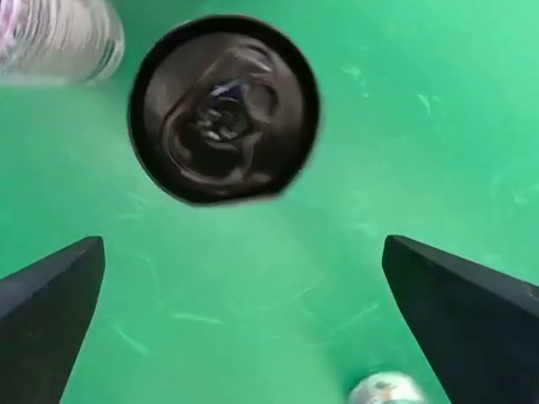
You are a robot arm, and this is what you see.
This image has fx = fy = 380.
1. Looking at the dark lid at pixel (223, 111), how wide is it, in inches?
3.0 inches
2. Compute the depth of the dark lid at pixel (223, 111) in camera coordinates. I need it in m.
0.147 meters
